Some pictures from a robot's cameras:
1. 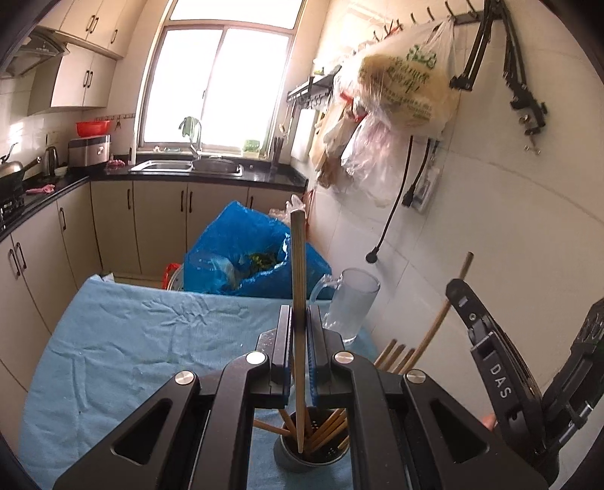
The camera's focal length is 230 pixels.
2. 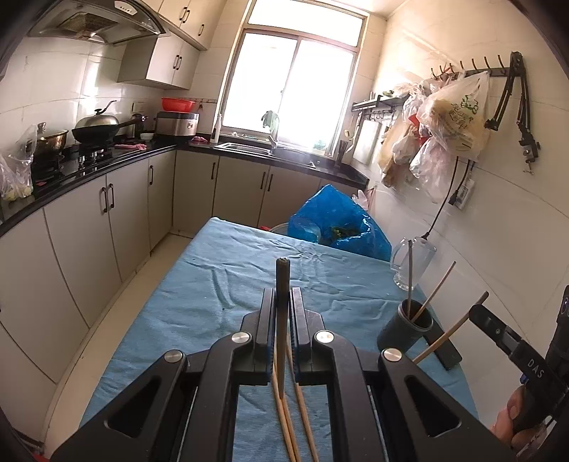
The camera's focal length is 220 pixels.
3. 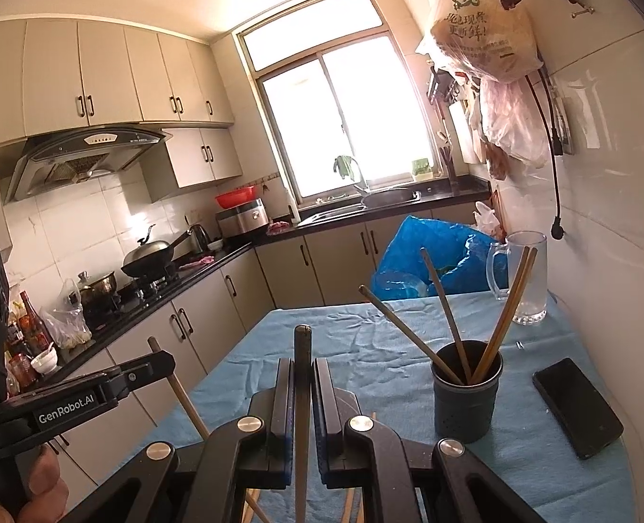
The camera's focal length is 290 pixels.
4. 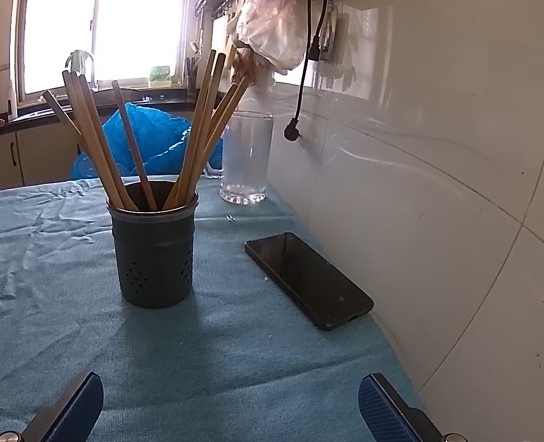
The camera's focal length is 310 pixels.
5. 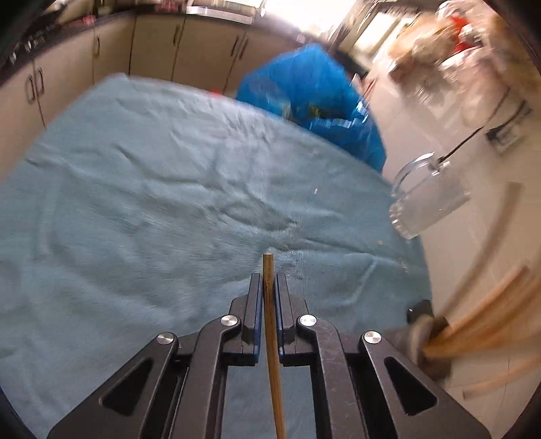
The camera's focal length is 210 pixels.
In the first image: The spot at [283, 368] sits 74 mm from the camera.
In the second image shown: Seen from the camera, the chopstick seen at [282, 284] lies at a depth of 112 mm.
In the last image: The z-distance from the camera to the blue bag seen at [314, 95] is 508 mm.
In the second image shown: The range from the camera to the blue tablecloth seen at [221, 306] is 382 mm.
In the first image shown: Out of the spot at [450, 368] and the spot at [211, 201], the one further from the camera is the spot at [211, 201].
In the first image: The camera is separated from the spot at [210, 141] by 1649 mm.
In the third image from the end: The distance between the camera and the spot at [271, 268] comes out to 1848 mm.
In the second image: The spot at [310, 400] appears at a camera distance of 258 mm.
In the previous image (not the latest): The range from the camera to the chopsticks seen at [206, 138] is 275 mm.
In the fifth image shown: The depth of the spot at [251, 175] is 242 mm.
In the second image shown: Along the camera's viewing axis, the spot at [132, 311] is 996 mm out.
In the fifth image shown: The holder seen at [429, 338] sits 228 mm from the camera.
